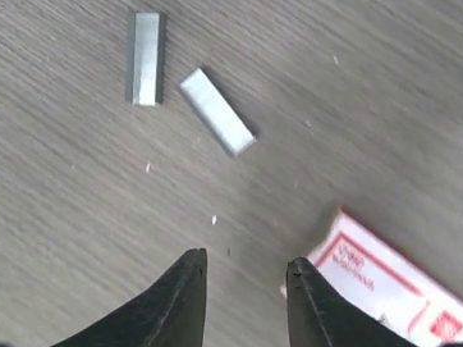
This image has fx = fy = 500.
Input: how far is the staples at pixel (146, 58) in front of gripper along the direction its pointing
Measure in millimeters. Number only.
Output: 88
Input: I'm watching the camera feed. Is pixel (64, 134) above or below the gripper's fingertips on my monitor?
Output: above
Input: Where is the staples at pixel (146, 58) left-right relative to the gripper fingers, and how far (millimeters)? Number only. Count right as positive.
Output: -40
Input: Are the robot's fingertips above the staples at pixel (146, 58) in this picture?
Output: no
